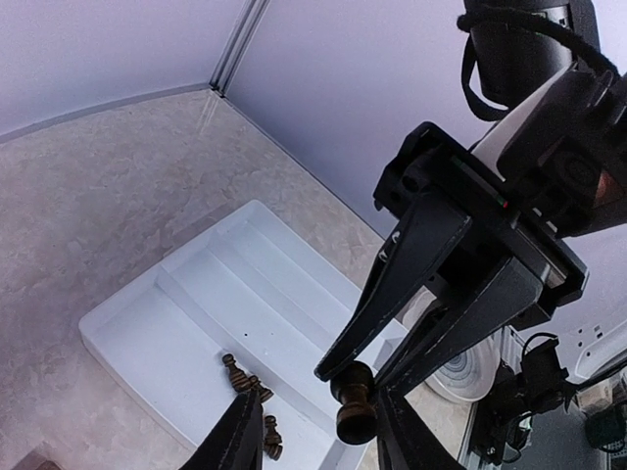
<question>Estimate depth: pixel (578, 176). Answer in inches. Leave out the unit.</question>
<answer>2.7</answer>
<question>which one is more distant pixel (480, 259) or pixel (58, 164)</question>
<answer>pixel (58, 164)</answer>
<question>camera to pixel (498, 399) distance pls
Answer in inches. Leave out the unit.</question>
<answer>16.7</answer>
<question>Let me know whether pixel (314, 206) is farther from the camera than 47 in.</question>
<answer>Nope.</answer>
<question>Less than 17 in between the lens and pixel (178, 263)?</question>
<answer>Yep.</answer>
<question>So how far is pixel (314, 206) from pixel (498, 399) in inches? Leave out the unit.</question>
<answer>16.4</answer>
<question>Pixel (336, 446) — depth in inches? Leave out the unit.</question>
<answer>12.0</answer>
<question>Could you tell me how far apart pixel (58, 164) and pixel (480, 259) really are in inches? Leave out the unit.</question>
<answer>17.7</answer>
